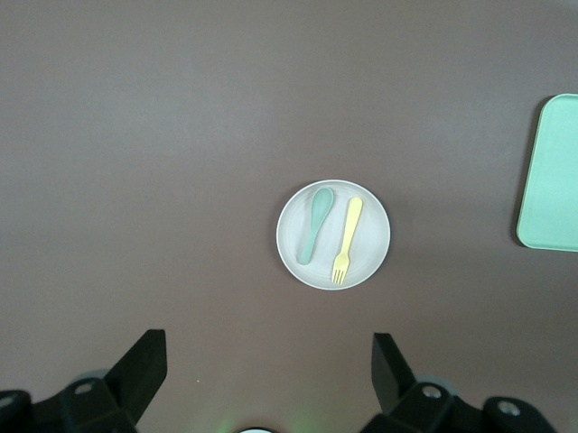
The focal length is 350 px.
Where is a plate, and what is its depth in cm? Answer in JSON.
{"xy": [370, 244], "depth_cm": 63.3}
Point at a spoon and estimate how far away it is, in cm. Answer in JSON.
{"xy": [321, 202], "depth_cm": 61.9}
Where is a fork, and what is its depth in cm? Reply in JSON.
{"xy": [356, 203], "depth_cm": 61.9}
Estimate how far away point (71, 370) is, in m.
0.70
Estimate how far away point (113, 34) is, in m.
0.59
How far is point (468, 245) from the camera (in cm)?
63.4
